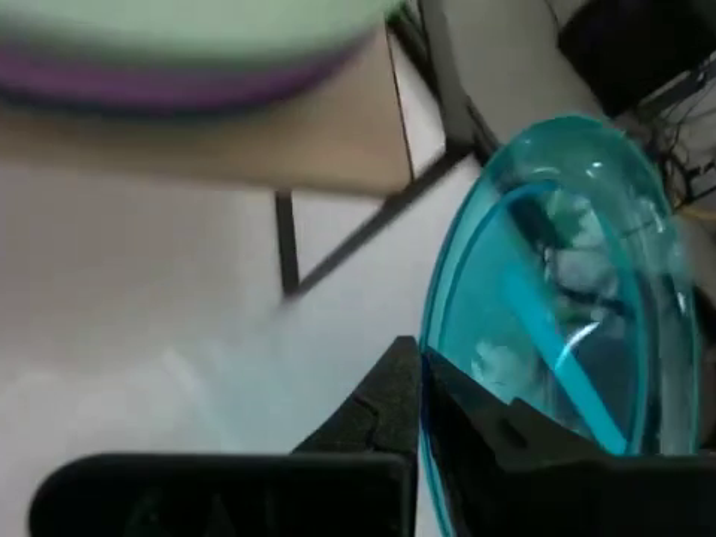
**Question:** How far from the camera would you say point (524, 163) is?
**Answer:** Approximately 14.6 centimetres.

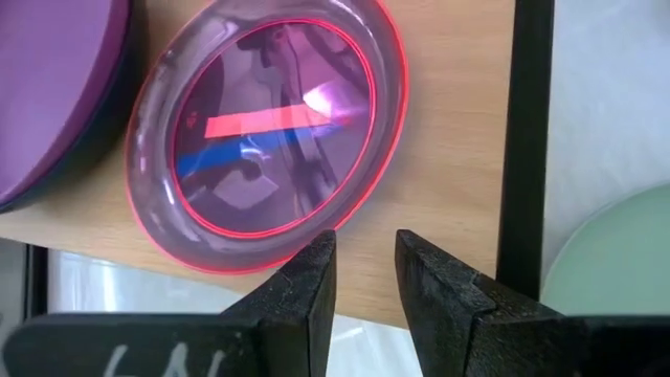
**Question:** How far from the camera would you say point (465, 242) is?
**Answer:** Approximately 13.0 centimetres.

